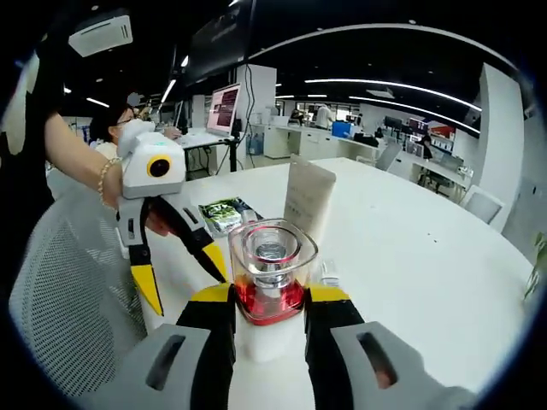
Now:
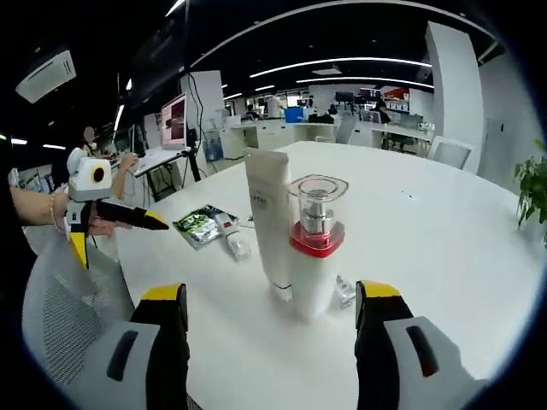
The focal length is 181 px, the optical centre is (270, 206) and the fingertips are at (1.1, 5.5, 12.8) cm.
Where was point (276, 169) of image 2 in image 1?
[320, 186]
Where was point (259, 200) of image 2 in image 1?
[294, 211]
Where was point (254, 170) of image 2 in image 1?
[296, 180]
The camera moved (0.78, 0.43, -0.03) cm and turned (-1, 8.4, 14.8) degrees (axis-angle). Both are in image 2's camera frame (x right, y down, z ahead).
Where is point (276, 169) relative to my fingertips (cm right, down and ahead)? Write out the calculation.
In image 1: (320, 186)
Lens distortion: small
Without the rotation = (320, 186) rotated by (1, -8.4, -14.8) degrees = (286, 175)
Parallax in x = 286 - 276 = 10 px
Pixels from centre = 286 - 270 = 16 px
Depth = (focal length × move right - pixels from centre × move ahead) / parallax = (181 × 0.78 - 16 × (-0.03)) / 10 = (141.18 - (-0.48)) / 10 = 141.66 / 10 = 14.2 cm
Right of the camera = (x - centre x) × depth / focal length = (276 - 270) × 14.2 / 181 = 0.5 cm
Down from the camera = (y - centre y) × depth / focal length = (169 - 206) × 14.2 / 181 = -2.9 cm
Offset = (right, down, depth) - fingertips = (0.5, -2.9, 14.2) - (1.1, 5.5, 12.8) = (-0.6, -8.4, 1.4) cm
Between the fingers? no
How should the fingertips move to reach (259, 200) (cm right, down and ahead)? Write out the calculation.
In image 1: (294, 211)
Lens distortion: small
Without the rotation = (294, 211) rotated by (1, -8.4, -14.8) degrees = (268, 205)
Parallax in x = 268 - 259 = 9 px, too small to triangulate
Depth ≈ 16.4 cm
Right of the camera = (x - centre x) × depth / focal length = (259 - 270) × 16.4 / 181 = -1.0 cm
Down from the camera = (y - centre y) × depth / focal length = (200 - 206) × 16.4 / 181 = -0.5 cm
Offset = (right, down, depth) - fingertips = (-1.0, -0.5, 16.4) - (1.1, 5.5, 12.8) = (-2.1, -6.0, 3.6) cm
Between the fingers? no
